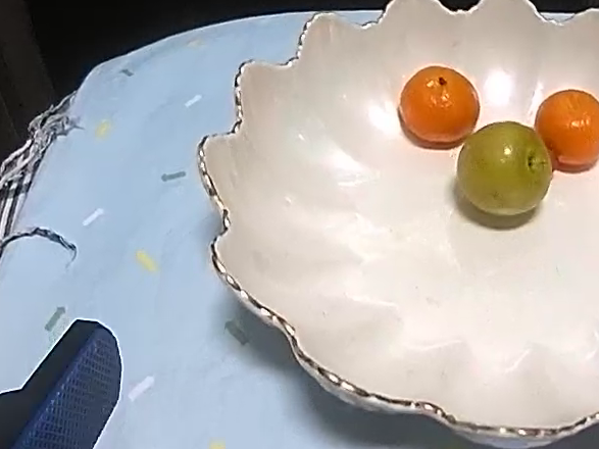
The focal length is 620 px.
To place the green round fruit near (503, 168) at the scalloped white bowl near (372, 296), the robot would have to move it horizontally to the left in the image.
direction to move the pale blue cloth near (130, 232) to reach the scalloped white bowl near (372, 296), left or right: right
Along the image's vertical axis, the green round fruit near (503, 168) is displaced from the scalloped white bowl near (372, 296) in this direction: up.
